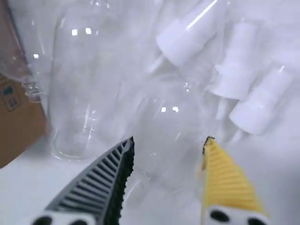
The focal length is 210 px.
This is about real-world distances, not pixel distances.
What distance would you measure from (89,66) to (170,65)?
0.198 feet

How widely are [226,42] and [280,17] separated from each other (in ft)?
0.097

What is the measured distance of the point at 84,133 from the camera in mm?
185

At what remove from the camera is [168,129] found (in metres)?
0.162

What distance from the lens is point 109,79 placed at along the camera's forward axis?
157 mm

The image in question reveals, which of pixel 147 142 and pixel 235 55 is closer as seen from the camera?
pixel 235 55

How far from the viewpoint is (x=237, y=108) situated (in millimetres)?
138

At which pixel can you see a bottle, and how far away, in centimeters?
(164, 135), 16.6 centimeters

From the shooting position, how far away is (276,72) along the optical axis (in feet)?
0.412

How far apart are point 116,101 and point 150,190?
9.0cm

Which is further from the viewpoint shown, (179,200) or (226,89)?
(179,200)

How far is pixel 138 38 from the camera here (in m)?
0.138

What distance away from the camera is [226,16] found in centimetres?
12.1

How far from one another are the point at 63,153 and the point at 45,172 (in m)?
0.042

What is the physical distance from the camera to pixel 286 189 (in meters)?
0.158

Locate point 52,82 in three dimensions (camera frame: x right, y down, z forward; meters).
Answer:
(-0.080, -0.027, 0.171)

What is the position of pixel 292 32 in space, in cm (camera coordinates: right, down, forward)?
(7.8, -4.6, 11.7)
